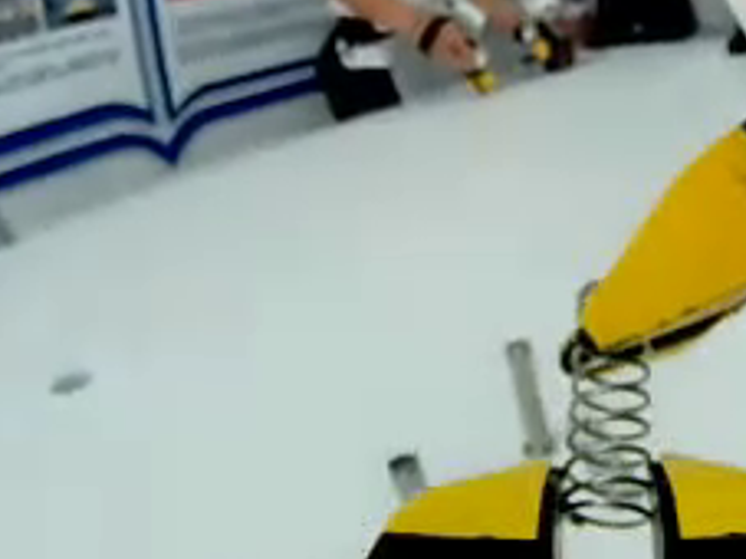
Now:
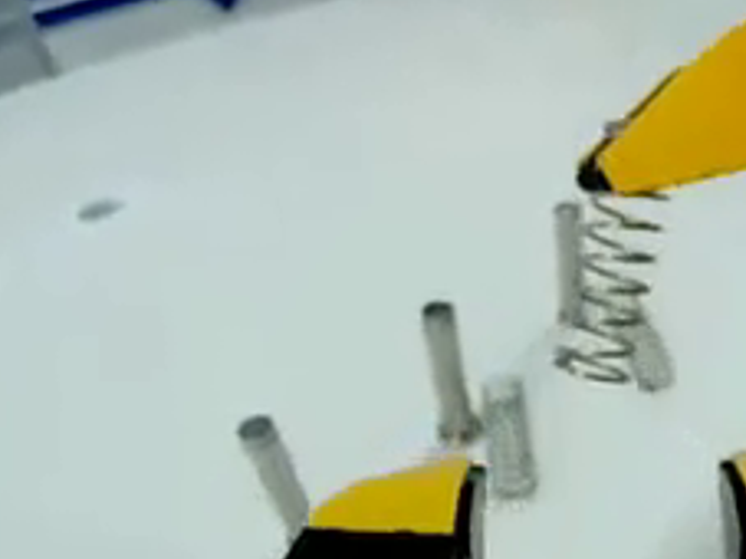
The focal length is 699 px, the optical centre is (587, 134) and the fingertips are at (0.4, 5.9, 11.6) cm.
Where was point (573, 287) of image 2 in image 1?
[559, 440]
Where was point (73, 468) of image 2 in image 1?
out of view
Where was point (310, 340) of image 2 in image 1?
[285, 496]
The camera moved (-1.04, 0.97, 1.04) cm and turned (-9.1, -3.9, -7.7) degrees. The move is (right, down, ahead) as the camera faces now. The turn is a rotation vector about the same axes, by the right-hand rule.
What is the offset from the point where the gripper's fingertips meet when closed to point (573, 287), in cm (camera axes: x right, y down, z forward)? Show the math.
Same point in image 1: (559, 440)
Lens distortion: too large to triangulate
Depth: about 30.1 cm
Right of the camera = (x - centre x) * depth / focal length = (573 - 587) * 30.1 / 699 = -0.6 cm
Down from the camera = (y - centre y) * depth / focal length = (287 - 134) * 30.1 / 699 = 6.6 cm
From the fingertips = (right, down, depth) - fingertips = (-0.6, 6.6, 30.1) - (0.4, 5.9, 11.6) = (-1.0, 0.7, 18.5) cm
Between the fingers? no
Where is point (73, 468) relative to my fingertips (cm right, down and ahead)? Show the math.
Same point in image 1: out of view, so can't triangulate
Depth: about 20.0 cm
Right of the camera: about -20.7 cm
Down from the camera: about 13.4 cm
From the fingertips = (right, down, depth) - fingertips = (-20.7, 13.4, 20.0) - (0.4, 5.9, 11.6) = (-21.1, 7.5, 8.4) cm
Between the fingers? no
